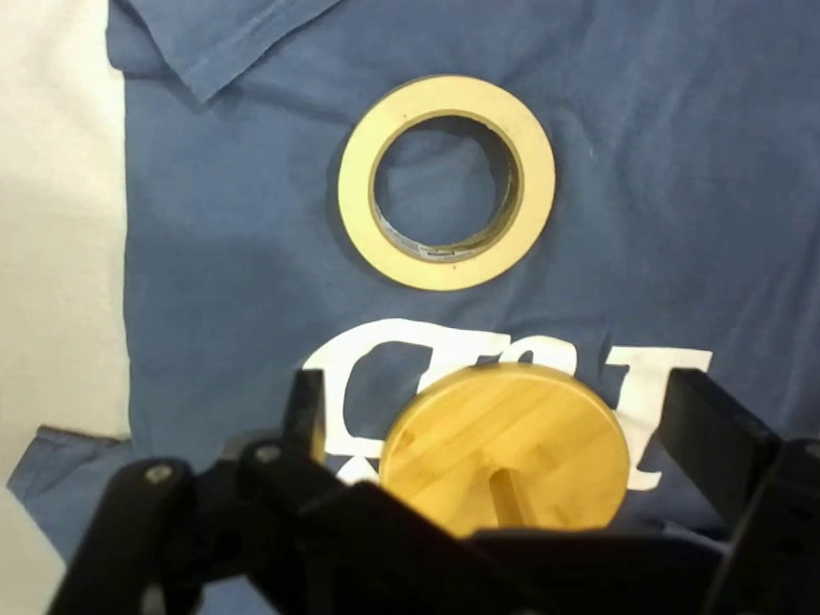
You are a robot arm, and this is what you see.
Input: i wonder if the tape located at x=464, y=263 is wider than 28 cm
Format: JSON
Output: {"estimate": false}
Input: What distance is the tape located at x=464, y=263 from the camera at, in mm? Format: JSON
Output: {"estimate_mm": 370}
